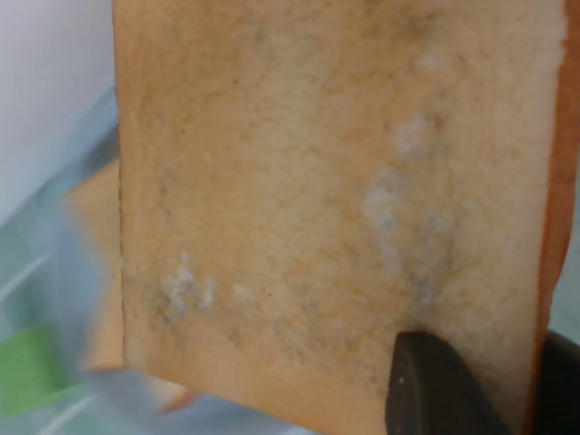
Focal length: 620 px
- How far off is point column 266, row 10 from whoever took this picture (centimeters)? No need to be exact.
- ~12 centimeters
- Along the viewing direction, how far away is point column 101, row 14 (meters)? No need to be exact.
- ~0.28 meters
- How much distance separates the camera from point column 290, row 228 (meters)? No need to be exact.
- ~0.13 meters
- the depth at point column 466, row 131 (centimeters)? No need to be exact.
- ~11 centimeters
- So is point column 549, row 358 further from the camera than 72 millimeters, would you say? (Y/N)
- Y
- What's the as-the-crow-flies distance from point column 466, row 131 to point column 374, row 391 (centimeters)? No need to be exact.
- ~5 centimeters
